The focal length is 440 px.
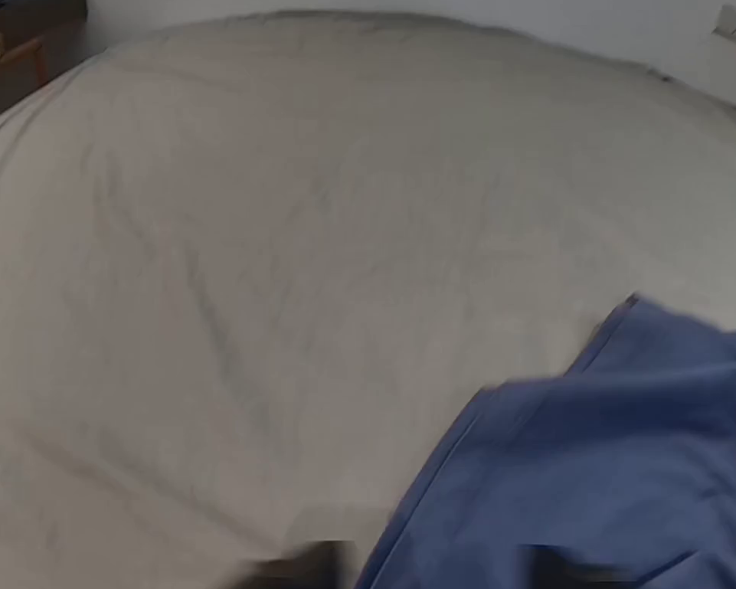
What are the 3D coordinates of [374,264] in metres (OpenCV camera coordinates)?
(0.004, -0.019, 0.279)

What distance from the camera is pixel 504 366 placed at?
0.220m

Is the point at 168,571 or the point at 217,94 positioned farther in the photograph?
the point at 217,94

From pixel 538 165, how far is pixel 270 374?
331 millimetres

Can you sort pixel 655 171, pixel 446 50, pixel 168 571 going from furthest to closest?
pixel 446 50, pixel 655 171, pixel 168 571

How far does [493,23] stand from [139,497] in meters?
1.284

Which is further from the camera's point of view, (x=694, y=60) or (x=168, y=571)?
(x=694, y=60)

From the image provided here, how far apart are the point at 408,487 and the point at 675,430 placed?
0.133m

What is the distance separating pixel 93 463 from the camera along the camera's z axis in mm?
177

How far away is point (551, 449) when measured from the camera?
176 mm

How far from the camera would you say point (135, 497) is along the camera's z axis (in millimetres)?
166

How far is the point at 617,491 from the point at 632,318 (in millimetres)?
113

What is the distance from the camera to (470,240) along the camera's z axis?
301 mm

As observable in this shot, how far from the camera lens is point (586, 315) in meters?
0.249

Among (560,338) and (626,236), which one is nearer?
(560,338)

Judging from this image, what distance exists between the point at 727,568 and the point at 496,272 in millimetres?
217

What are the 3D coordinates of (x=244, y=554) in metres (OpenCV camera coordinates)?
(-0.053, 0.101, 0.150)

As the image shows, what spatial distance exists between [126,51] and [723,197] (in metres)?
1.273

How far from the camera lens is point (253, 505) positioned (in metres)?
0.166

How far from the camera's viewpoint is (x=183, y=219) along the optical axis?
1.056 feet

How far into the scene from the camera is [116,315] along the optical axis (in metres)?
0.248

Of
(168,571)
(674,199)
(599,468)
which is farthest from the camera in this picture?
(674,199)

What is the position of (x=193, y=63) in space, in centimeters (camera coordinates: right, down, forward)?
(-33.4, -43.3, 71.6)
